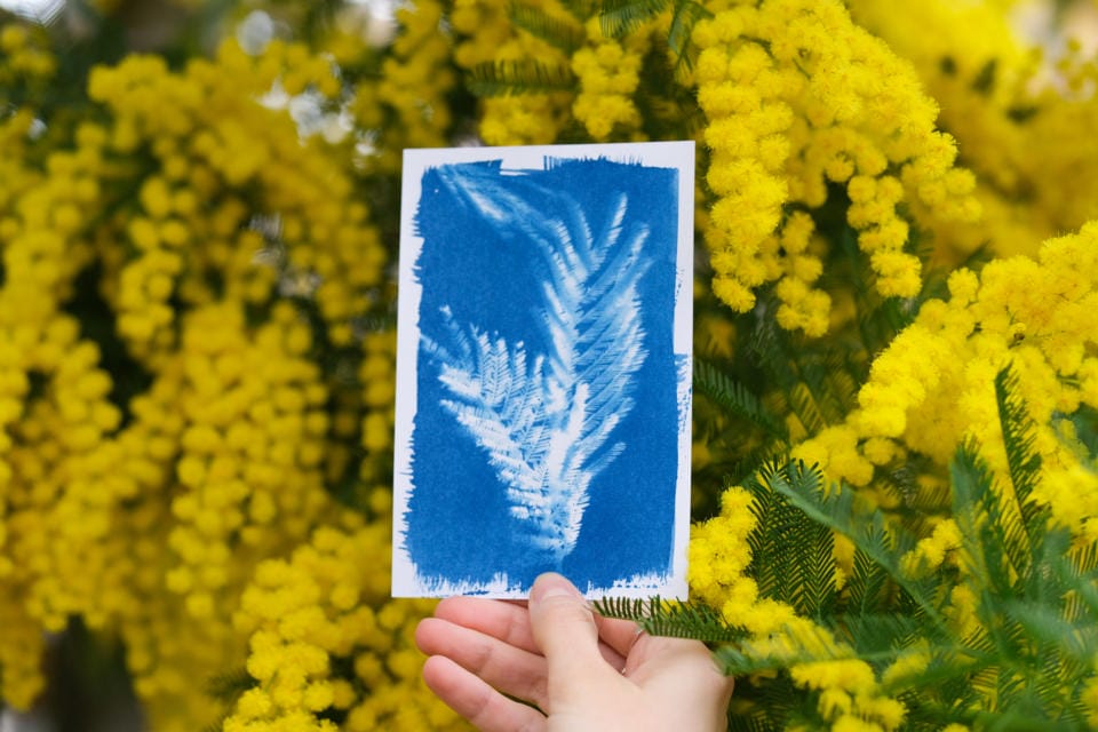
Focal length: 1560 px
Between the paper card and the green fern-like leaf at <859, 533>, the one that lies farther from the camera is the paper card.
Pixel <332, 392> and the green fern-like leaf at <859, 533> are 27.3 centimeters apart.
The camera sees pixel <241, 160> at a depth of 64.1 centimeters.
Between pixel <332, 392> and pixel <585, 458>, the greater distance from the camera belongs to pixel <332, 392>.
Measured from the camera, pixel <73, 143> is 66.9 centimeters away.
